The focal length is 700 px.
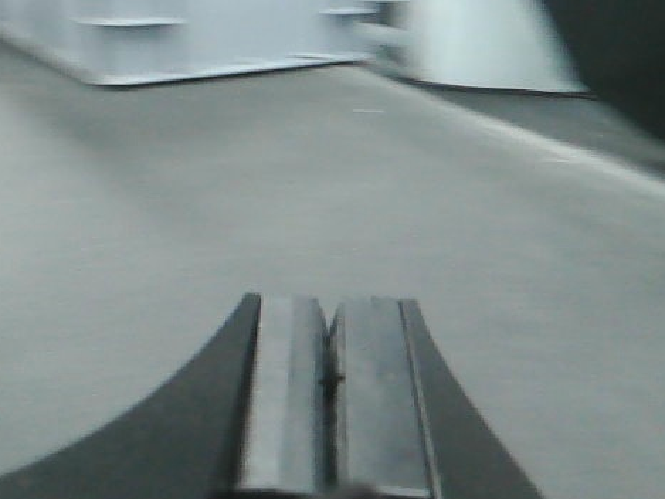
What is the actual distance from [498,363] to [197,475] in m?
0.317

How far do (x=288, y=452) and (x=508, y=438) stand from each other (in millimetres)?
260

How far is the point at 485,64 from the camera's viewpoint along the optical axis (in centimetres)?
84.9

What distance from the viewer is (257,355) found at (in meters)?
0.093

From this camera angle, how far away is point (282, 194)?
538mm

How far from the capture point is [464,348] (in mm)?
375

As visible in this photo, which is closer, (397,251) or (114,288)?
(114,288)

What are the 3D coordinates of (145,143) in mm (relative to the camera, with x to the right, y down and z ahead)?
(-165, -93, 612)

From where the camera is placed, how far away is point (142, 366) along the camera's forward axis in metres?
0.336

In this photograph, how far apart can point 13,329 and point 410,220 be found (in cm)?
28.0

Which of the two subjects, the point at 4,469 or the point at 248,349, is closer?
the point at 248,349

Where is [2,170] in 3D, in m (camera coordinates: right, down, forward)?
(-0.248, -0.059, 0.523)

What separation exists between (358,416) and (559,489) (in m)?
0.239

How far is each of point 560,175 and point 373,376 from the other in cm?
58.2

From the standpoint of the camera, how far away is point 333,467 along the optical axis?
0.075 meters

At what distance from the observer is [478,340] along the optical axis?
0.383 metres

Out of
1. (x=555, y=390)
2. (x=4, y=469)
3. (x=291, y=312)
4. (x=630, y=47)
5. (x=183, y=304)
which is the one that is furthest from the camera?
(x=630, y=47)

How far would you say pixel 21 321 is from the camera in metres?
0.358

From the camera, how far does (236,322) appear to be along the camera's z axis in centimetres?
10.3

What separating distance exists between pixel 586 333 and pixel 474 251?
10.3 centimetres

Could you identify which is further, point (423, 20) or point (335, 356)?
point (423, 20)

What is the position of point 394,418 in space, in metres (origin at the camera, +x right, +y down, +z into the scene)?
(0.007, 0.019, 0.082)

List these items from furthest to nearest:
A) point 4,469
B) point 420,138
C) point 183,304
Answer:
point 420,138 > point 183,304 > point 4,469
